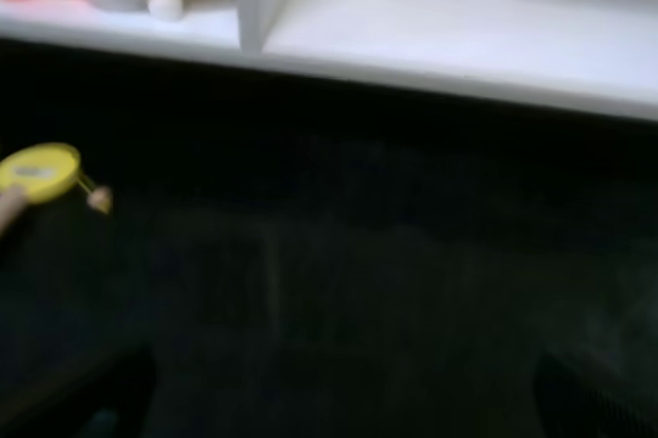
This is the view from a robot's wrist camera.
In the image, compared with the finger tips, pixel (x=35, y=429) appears lower.
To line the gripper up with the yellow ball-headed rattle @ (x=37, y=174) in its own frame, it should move 21.3 cm left and 2.5 cm down.
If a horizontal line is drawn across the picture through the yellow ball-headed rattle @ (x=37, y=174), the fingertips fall below it.
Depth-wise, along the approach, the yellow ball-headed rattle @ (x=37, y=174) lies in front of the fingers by 17.6 cm.
